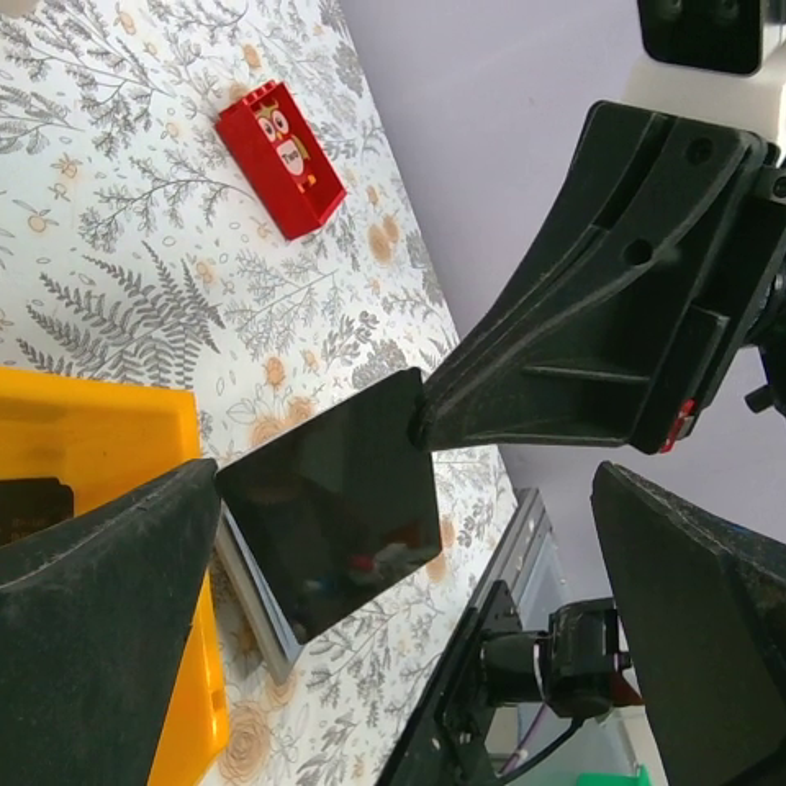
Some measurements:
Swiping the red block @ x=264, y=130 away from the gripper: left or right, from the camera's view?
Left
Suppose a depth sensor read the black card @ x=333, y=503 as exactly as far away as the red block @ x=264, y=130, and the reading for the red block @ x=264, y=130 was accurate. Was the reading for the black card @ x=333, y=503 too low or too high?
Too high
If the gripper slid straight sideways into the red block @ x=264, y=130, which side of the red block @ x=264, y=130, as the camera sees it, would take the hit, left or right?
Right
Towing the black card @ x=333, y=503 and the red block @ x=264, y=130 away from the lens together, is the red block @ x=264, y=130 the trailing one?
No
